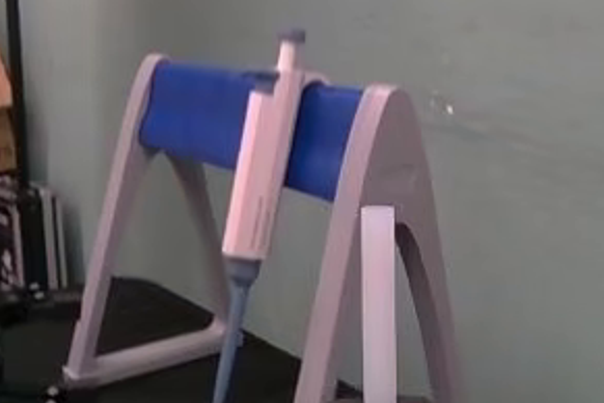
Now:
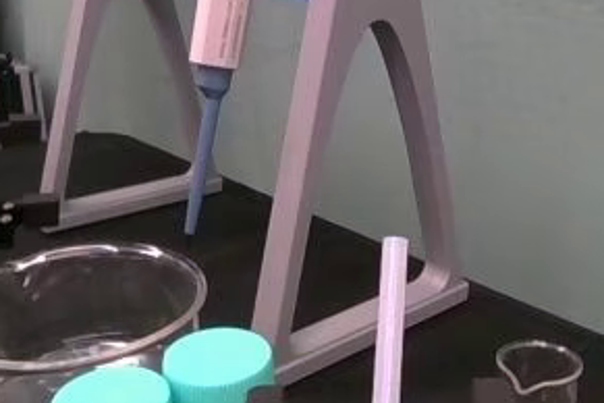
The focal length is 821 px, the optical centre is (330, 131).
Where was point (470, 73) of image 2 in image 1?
[480, 229]
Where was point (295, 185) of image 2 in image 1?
[318, 377]
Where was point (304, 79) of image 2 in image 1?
[328, 278]
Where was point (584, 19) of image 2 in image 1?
[588, 186]
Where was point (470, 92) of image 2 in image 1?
[480, 246]
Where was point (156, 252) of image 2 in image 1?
out of view
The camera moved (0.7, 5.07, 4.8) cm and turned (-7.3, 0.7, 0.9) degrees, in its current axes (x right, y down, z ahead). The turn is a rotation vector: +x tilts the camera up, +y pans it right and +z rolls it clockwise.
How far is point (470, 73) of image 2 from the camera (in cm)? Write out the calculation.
In image 1: (480, 229)
Lens distortion: small
Without the rotation = (480, 229) rotated by (7.3, -0.7, -0.9) degrees = (469, 122)
Parallax in y = 122 − 73 = 49 px
Pixels from centre = 122 − 131 = -9 px
Depth = (focal length × move down − pixels from centre × move ahead) / parallax = (821 × 5.07 − (-9) × 4.8) / 49 = (4162.47 − (-43.2)) / 49 = 4205.67 / 49 = 85.8 cm
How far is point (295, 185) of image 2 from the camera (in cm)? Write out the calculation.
In image 1: (318, 377)
Lens distortion: small
Without the rotation = (318, 377) rotated by (7.3, -0.7, -0.9) degrees = (311, 267)
Parallax in y = 267 − 185 = 82 px
Pixels from centre = 267 − 131 = 136 px
Depth = (focal length × move down − pixels from centre × move ahead) / parallax = (821 × 5.07 − 136 × 4.8) / 82 = (4162.47 − 652.8) / 82 = 3509.67 / 82 = 42.8 cm
